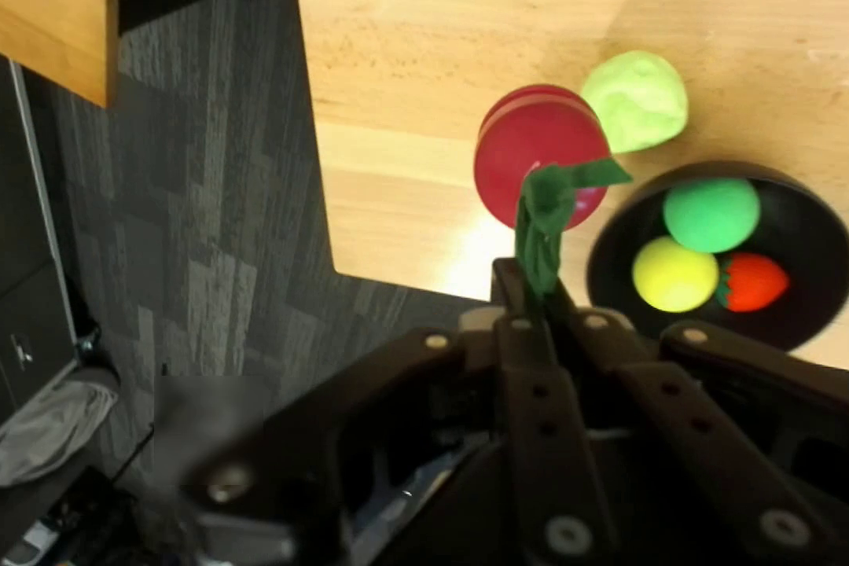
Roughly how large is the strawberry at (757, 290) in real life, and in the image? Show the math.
Real span ≈ 4.2 cm
Edge pixels: (756, 254), (758, 310)
Span in the image = √((758 − 756)² + (310 − 254)²) = 56 px
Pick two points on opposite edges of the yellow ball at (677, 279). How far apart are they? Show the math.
Real span ≈ 5.9 cm
Edge pixels: (633, 261), (712, 294)
Span in the image = √((712 − 633)² + (294 − 261)²) = 86 px
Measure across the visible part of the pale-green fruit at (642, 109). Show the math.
Real span ≈ 6.3 cm
Edge pixels: (614, 57), (661, 143)
Span in the image = √((661 − 614)² + (143 − 57)²) = 98 px
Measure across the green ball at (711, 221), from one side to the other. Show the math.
Real span ≈ 5.0 cm
Edge pixels: (711, 178), (711, 253)
Span in the image = 253 − 178 = 75 px
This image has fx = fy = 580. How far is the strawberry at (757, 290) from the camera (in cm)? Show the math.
Depth = focal length × real span / span in the image = 580 × 4.2 / 56 = 43.5 cm
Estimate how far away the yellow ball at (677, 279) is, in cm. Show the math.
Depth = focal length × real span / span in the image = 580 × 5.9 / 86 = 39.8 cm
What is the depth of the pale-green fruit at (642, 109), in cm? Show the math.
Depth = focal length × real span / span in the image = 580 × 6.3 / 98 = 37.3 cm
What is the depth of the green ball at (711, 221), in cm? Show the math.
Depth = focal length × real span / span in the image = 580 × 5.0 / 75 = 38.7 cm
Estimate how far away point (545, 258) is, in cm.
14.4
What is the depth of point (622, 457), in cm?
9.0
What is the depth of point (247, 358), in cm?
200.6
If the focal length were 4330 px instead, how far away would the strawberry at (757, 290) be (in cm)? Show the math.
Depth = focal length × real span / span in the image = 4330 × 4.2 / 56 = 324.8 cm
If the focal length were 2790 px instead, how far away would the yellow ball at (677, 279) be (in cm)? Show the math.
Depth = focal length × real span / span in the image = 2790 × 5.9 / 86 = 191.4 cm
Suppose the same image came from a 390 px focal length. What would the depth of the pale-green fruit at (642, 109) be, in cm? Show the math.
Depth = focal length × real span / span in the image = 390 × 6.3 / 98 = 25.1 cm
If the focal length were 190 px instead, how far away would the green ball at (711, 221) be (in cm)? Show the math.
Depth = focal length × real span / span in the image = 190 × 5.0 / 75 = 12.7 cm
